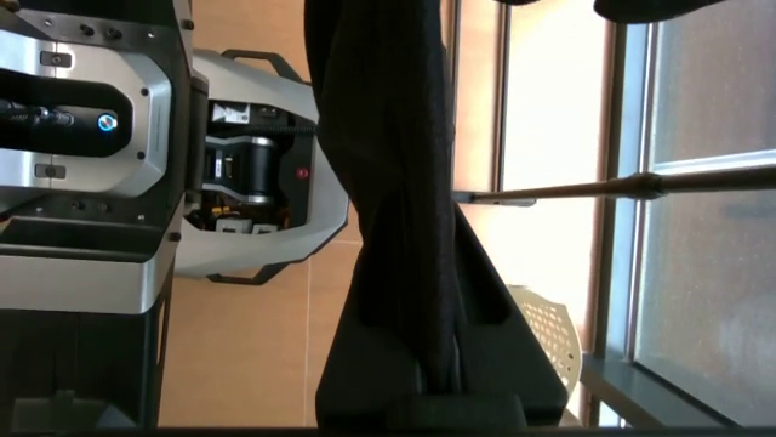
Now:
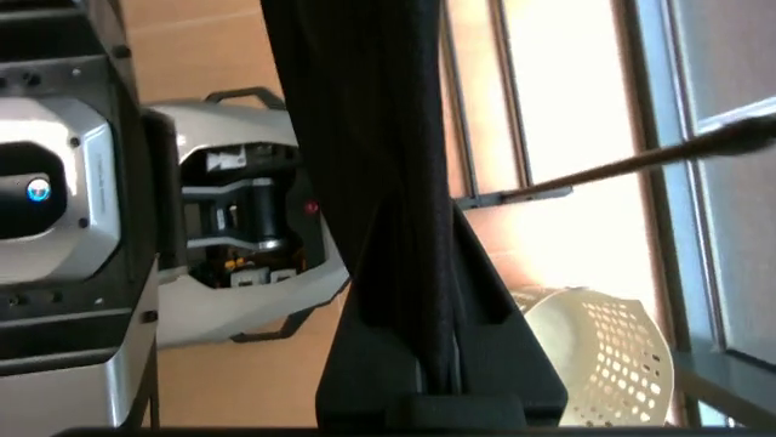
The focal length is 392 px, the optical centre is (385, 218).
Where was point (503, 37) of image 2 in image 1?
[504, 51]
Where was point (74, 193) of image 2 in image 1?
[137, 131]
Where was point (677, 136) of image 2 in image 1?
[634, 171]
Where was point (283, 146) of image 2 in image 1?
[286, 112]
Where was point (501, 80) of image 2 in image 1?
[494, 91]
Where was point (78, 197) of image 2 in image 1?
[140, 135]
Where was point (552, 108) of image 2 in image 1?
[533, 126]
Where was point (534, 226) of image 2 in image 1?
[496, 227]
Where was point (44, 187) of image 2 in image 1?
[111, 121]
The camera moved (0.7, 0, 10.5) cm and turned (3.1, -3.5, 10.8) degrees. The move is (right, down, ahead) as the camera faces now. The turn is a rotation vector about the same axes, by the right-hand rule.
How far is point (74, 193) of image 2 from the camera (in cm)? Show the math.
Match in image 1: (137, 131)
Lens distortion: small
With the camera's turn undone = (137, 131) rotated by (-3.1, 3.5, -10.8) degrees = (162, 199)
Disparity in x = 162 − 74 = 88 px
Pixels from centre = 162 − 385 = -223 px
Depth = (focal length × move right − pixels from centre × move ahead) ÷ disparity = (392 × 0.7 − (-223) × 10.5) ÷ 88 = (274.4 − (-2341.5)) ÷ 88 = 2615.9 ÷ 88 = 29.7 cm
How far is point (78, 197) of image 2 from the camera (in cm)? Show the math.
Match in image 1: (140, 135)
Lens distortion: small
With the camera's turn undone = (140, 135) rotated by (-3.1, 3.5, -10.8) degrees = (165, 202)
Disparity in x = 165 − 78 = 87 px
Pixels from centre = 165 − 385 = -220 px
Depth = (focal length × move right − pixels from centre × move ahead) ÷ disparity = (392 × 0.7 − (-220) × 10.5) ÷ 87 = (274.4 − (-2310)) ÷ 87 = 2584.4 ÷ 87 = 29.7 cm
